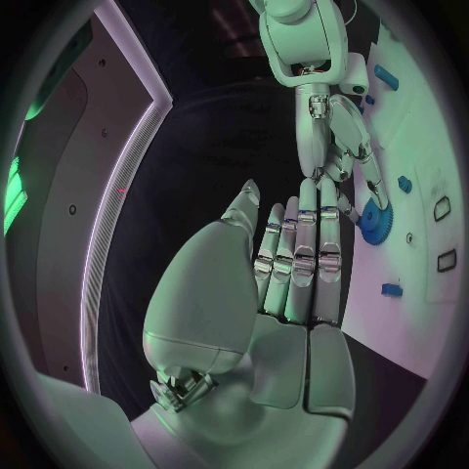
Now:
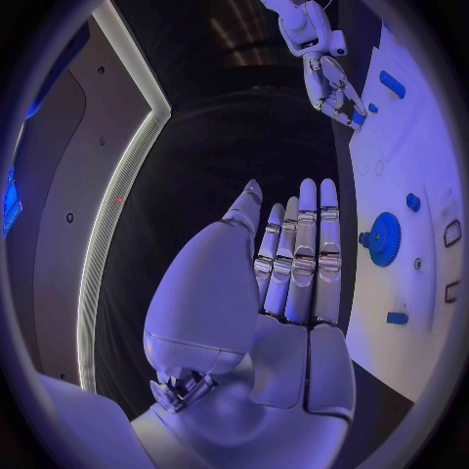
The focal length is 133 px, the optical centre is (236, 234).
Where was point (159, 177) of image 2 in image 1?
[162, 167]
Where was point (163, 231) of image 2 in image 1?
[166, 220]
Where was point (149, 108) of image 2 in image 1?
[151, 99]
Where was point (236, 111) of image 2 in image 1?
[239, 103]
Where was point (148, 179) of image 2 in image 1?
[150, 169]
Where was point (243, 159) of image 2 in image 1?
[246, 150]
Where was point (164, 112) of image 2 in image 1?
[166, 103]
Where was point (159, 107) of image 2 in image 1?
[161, 98]
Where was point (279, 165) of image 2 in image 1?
[281, 157]
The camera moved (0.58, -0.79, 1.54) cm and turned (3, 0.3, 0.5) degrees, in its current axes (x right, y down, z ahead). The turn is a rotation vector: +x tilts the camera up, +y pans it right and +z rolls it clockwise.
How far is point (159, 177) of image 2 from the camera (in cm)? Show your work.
Match in image 1: (162, 167)
Lens distortion: too large to triangulate
Estimated depth ≈ 85.8 cm
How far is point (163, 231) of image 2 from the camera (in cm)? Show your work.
Match in image 1: (166, 220)
Lens distortion: too large to triangulate
Estimated depth ≈ 68.6 cm
